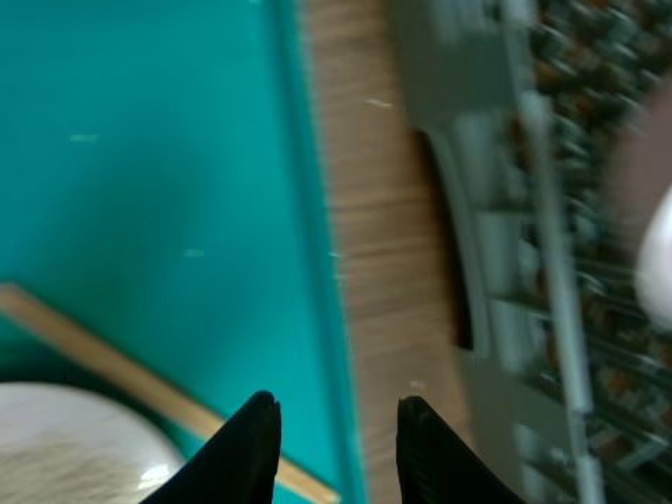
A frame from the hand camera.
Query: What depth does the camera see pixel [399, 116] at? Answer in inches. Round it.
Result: ~11 in
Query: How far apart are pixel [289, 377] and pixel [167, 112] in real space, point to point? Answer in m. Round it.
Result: ~0.17 m
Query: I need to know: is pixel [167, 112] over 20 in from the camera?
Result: no
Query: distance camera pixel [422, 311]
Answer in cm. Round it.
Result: ~31 cm
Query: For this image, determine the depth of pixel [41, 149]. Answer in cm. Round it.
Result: ~22 cm
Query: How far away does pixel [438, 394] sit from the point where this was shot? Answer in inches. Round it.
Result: ~12 in
